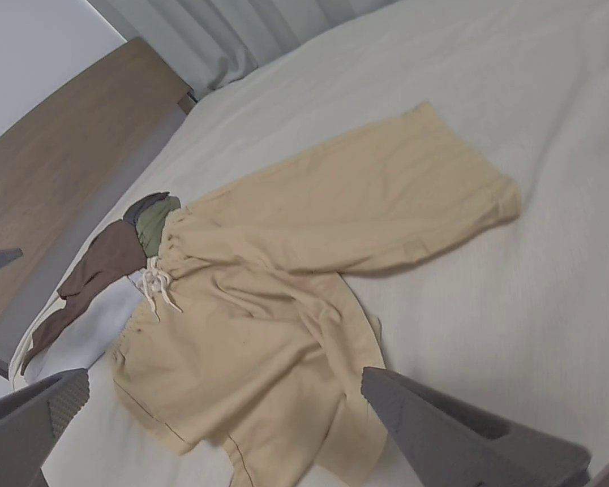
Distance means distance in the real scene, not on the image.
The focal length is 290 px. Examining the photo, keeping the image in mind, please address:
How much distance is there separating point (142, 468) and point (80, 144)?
1102 millimetres

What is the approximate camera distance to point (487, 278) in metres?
0.212

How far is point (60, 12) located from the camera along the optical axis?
77.7cm

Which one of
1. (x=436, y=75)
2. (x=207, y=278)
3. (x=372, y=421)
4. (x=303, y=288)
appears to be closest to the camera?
(x=372, y=421)

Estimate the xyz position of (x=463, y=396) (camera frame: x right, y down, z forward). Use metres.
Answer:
(0.105, 0.096, 0.173)

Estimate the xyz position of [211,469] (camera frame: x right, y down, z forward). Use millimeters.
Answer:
(-67, 195, 208)

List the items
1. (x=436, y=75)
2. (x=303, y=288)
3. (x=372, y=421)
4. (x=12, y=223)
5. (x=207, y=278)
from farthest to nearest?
(x=12, y=223) → (x=436, y=75) → (x=207, y=278) → (x=303, y=288) → (x=372, y=421)

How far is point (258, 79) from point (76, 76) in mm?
761

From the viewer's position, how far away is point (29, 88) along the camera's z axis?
2.345 feet

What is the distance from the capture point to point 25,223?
2.190 feet

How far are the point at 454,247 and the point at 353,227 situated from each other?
0.089 meters

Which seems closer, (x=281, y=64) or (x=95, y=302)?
(x=95, y=302)

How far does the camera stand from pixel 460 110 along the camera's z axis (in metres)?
0.343

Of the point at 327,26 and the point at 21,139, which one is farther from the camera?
the point at 327,26

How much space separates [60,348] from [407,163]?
610 millimetres

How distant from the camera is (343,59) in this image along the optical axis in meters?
0.678

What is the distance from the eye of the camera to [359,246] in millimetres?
259

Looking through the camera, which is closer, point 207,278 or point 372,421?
point 372,421

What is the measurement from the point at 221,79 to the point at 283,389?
4.554ft

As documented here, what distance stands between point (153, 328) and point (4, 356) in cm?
81.4

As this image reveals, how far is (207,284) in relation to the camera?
1.135 feet

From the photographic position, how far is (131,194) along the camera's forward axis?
85.2 cm

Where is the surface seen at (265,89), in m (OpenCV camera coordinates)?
(-0.105, -0.489, 0.858)
